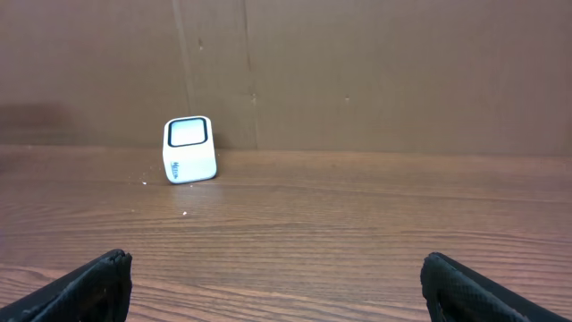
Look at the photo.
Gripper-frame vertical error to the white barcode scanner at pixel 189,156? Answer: Down by 5.3 inches.
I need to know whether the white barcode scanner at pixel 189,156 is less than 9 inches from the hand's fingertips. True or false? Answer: False.
